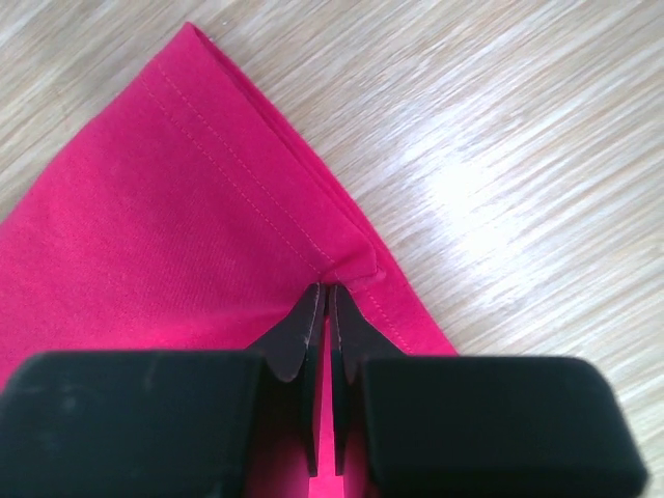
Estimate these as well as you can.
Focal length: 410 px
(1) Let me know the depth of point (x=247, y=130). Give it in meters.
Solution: 0.135 meters
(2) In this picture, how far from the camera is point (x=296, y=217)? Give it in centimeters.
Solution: 14.5 centimeters
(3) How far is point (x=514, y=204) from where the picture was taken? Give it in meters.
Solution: 0.147 meters
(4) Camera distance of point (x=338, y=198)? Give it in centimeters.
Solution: 14.4 centimeters
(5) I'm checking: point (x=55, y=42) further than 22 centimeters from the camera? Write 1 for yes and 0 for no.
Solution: 0
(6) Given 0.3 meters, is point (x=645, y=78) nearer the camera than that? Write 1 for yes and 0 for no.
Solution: 1
